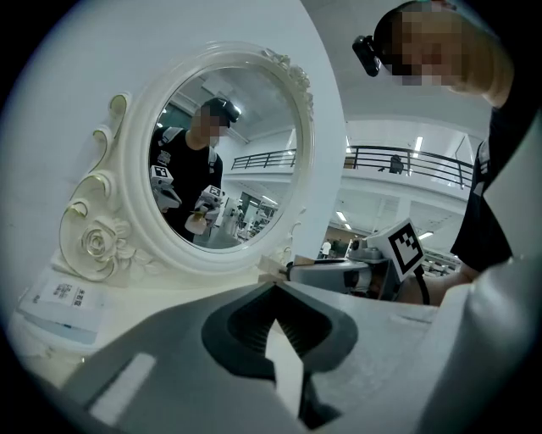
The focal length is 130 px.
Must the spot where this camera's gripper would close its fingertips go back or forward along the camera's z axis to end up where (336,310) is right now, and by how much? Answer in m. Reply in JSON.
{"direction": "back", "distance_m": 0.055}

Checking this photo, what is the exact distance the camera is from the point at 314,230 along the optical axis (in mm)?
731

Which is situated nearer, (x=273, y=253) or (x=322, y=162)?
(x=273, y=253)

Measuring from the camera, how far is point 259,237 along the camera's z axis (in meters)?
0.422

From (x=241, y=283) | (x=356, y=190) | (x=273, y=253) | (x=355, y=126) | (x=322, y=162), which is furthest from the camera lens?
(x=355, y=126)

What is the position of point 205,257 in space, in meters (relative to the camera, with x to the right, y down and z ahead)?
(-0.151, 0.089, 0.262)

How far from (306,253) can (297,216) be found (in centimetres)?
31.6

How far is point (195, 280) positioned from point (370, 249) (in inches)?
13.70

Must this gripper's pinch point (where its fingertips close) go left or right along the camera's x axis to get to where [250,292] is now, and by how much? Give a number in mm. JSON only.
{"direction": "left", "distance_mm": 24}

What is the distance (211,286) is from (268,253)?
7.91 inches

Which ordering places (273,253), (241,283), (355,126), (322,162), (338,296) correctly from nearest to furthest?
(338,296) → (241,283) → (273,253) → (322,162) → (355,126)

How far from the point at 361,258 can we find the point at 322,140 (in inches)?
22.62

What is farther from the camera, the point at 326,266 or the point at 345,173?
the point at 345,173

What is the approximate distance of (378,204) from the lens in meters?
2.758

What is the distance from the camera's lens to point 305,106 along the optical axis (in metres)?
0.373

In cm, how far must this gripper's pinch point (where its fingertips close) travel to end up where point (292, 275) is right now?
4.9

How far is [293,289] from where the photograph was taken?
0.298ft

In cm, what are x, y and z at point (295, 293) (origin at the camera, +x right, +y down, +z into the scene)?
(1.6, 5.3, 8.2)

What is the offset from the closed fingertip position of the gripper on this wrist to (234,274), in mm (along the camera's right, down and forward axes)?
(-114, 103, 220)

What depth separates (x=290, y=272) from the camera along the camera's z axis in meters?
0.155

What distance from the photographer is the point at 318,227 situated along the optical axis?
776 mm

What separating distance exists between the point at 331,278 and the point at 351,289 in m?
0.031

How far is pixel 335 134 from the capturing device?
0.707 metres

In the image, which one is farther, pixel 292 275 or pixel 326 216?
pixel 326 216

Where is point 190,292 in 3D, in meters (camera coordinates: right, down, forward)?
(-0.191, 0.176, 0.246)

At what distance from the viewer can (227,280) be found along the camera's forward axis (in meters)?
0.321

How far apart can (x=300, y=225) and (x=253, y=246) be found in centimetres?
23.0
